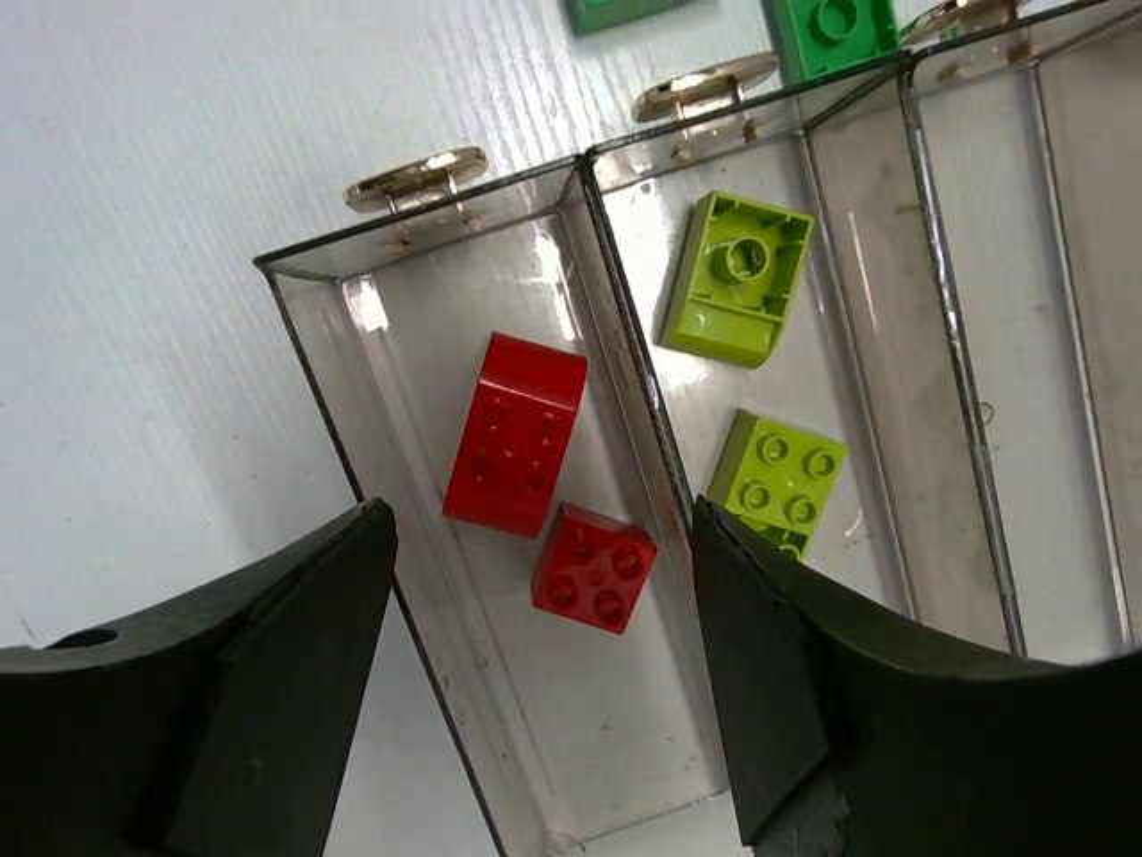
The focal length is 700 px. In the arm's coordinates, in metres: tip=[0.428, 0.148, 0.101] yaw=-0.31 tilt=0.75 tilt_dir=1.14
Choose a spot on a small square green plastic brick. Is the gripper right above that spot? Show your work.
Small square green plastic brick: at (743, 254)
Going straight down, the gripper lands at: (527, 462)
Gap right in the picture ~ 0.066 m
Gap up in the picture ~ 0.064 m
Picture right, in the arm's axes = (cos(yaw), sin(yaw)) = (cos(-0.31), sin(-0.31)) = (0.952, -0.305)
Picture up, in the arm's axes = (-sin(yaw), cos(yaw)) = (0.305, 0.952)
Move = gap right * picture right + gap up * picture up = 0.066 * (0.952, -0.305) + 0.064 * (0.305, 0.952) = (0.082, 0.041) m
Goal = tip + move = (0.428, 0.148) + (0.082, 0.041) = (0.510, 0.189) m
Length of the move = sqrt(0.082**2 + 0.041**2) = 0.092 m
Lined up (within 0.02 m)? 0.092 >= 0.02, so no
